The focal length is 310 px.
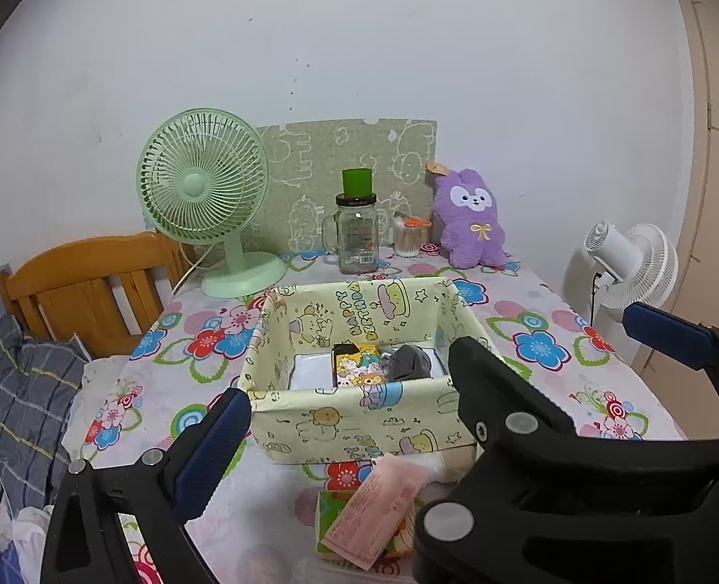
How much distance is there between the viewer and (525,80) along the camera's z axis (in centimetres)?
53.3

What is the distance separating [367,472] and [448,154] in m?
0.623

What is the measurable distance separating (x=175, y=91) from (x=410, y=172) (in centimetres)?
55.9

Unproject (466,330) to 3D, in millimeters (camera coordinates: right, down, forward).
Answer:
(96, 34, 269)

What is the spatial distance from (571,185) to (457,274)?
47.2 cm

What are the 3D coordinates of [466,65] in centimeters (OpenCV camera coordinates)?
(22.1, -49.5, 51.9)

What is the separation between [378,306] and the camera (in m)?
0.337

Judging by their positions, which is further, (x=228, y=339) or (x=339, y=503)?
(x=228, y=339)

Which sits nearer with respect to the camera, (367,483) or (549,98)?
(367,483)

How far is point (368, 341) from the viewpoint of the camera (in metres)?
0.352

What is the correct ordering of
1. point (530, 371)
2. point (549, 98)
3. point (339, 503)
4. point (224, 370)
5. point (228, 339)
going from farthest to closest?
1. point (549, 98)
2. point (228, 339)
3. point (224, 370)
4. point (530, 371)
5. point (339, 503)

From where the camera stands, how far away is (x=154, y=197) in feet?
1.290

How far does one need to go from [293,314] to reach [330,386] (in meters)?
0.087

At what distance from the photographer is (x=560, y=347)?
0.357 m

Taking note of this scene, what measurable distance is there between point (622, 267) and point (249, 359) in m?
0.826

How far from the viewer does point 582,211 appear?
27.56 inches

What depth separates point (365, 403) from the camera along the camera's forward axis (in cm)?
19.8

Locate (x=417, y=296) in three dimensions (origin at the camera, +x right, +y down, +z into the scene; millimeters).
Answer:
(62, 5, 334)

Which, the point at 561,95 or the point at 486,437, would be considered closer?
the point at 486,437

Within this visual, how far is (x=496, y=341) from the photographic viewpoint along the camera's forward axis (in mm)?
380

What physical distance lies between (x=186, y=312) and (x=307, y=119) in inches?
17.13

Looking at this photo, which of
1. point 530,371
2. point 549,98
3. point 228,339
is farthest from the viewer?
point 549,98

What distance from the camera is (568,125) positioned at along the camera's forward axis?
1.919 feet
